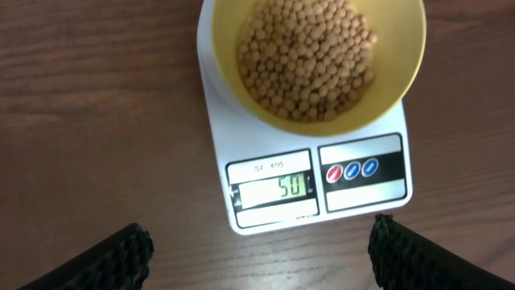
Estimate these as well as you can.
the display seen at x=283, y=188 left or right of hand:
Right.
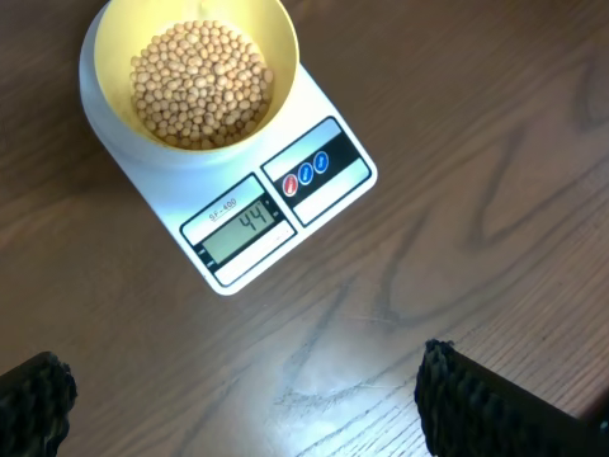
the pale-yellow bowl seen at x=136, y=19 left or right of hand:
Left.
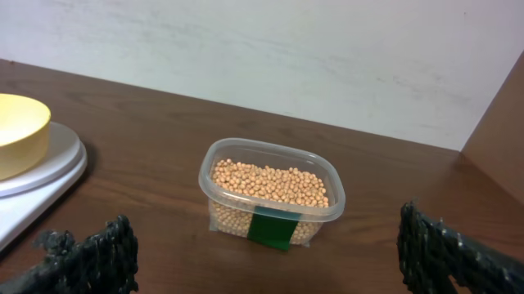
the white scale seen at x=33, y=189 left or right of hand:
Left.
